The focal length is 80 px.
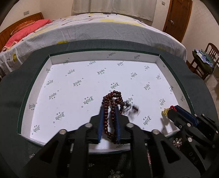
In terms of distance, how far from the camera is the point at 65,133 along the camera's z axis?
2.42 inches

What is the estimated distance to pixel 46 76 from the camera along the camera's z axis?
0.171 m

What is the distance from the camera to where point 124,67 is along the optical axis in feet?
0.672

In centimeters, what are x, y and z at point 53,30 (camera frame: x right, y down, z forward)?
(-31.5, -32.4, 31.0)

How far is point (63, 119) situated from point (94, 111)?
55 mm

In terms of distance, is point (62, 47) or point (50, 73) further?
point (62, 47)

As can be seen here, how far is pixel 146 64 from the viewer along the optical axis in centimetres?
22.6

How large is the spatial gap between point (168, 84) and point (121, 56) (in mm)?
148

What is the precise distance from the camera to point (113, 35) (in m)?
0.359

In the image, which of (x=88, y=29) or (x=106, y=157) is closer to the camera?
(x=106, y=157)

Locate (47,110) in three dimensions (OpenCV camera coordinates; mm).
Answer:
(-117, 41, 122)

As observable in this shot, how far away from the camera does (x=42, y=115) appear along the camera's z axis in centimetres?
11.5

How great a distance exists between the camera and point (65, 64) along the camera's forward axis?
19.9 centimetres

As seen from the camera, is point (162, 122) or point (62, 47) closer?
point (162, 122)

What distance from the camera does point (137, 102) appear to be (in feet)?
0.487

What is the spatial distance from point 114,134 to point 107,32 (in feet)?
1.368

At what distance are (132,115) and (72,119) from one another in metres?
0.100

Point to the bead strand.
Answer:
(112,104)
